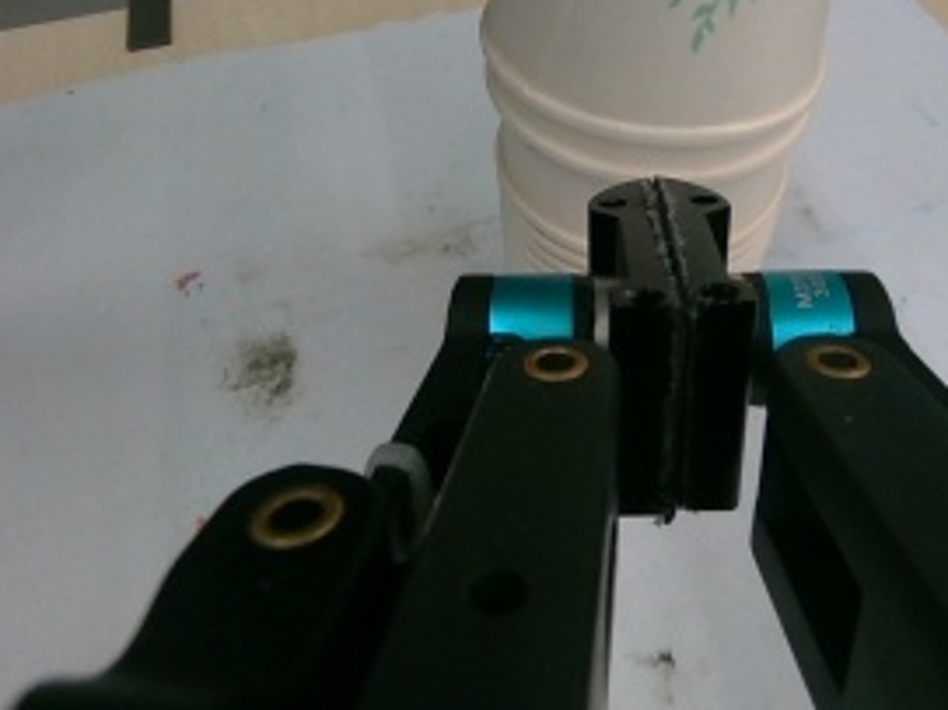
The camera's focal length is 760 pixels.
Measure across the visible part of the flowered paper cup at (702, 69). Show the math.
Actual size: about 6.5 cm
Endpoints: (487, 69), (820, 69)
Size in pixels = 820 - 487 = 333 px
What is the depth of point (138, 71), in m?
0.352
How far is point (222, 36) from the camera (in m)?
0.373
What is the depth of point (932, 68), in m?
0.359
